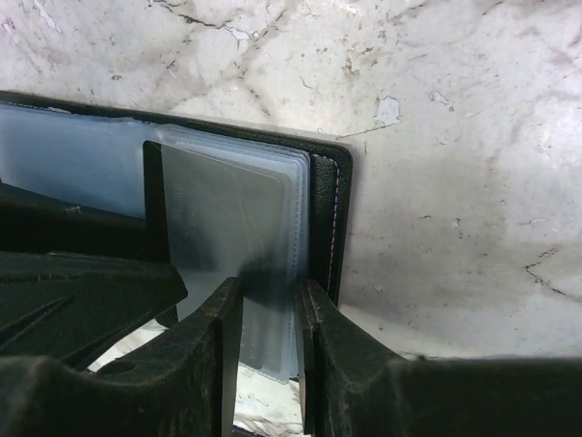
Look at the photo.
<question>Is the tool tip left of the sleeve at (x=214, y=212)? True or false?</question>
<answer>false</answer>
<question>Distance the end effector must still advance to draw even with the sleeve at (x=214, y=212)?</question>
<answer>1.6 centimetres</answer>
